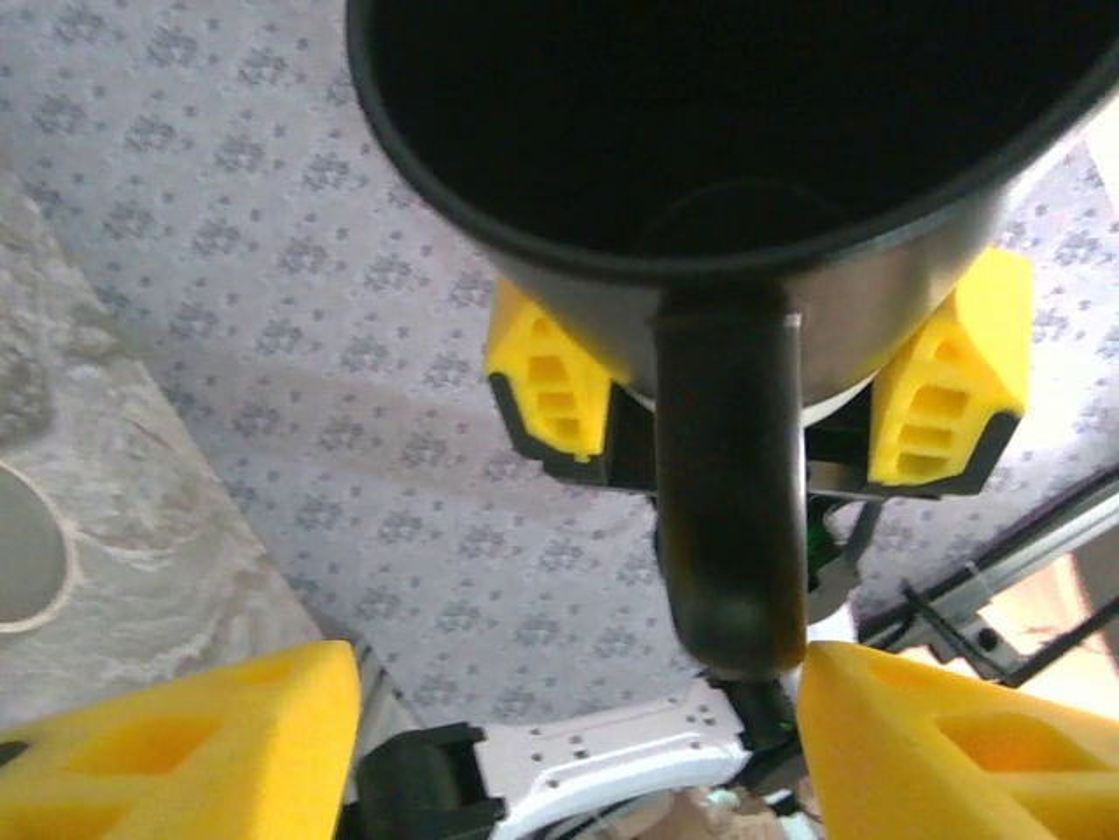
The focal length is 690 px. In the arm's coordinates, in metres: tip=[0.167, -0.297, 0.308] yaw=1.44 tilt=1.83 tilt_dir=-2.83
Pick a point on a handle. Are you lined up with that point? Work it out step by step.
Handle: at (733, 475)
Going straight down, the gripper lands: below the picture
Error right in the picture ≈ -0.015 m
Error up in the picture ≈ -0.024 m, ignoring height (the point only appears above the landing spot because of the viewpoint)
Picture right, in the arm's axes = (cos(yaw), sin(yaw)) = (cos(1.44), sin(1.44)) = (0.130, 0.991)
Picture up, in the arm's axes = (-sin(yaw), cos(yaw)) = (-0.991, 0.130)
Move = error right × picture right + error up × picture up = -0.015 × (0.130, 0.991) + (-0.024) × (-0.991, 0.130) = (0.022, -0.018) m
Target = tip + move = (0.167, -0.297) + (0.022, -0.018) = (0.189, -0.315) m
Distance to move = √(0.022² + (-0.018)²) = 0.028 m
Lined up (within 0.02 m)? 0.028 ≥ 0.02, so no
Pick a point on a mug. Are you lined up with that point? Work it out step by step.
Mug: at (735, 158)
Going straight down, the gripper lands: below the picture
Error right in the picture ≈ -0.062 m
Error up in the picture ≈ 0.053 m
Picture right, in the arm's axes = (cos(yaw), sin(yaw)) = (cos(1.44), sin(1.44)) = (0.130, 0.991)
Picture up, in the arm's axes = (-sin(yaw), cos(yaw)) = (-0.991, 0.130)
Move = error right × picture right + error up × picture up = -0.062 × (0.130, 0.991) + 0.053 × (-0.991, 0.130) = (-0.061, -0.055) m
Target = tip + move = (0.167, -0.297) + (-0.061, -0.055) = (0.106, -0.352) m
Distance to move = √((-0.061)² + (-0.055)²) = 0.082 m
Lined up (within 0.02 m)? 0.082 ≥ 0.02, so no
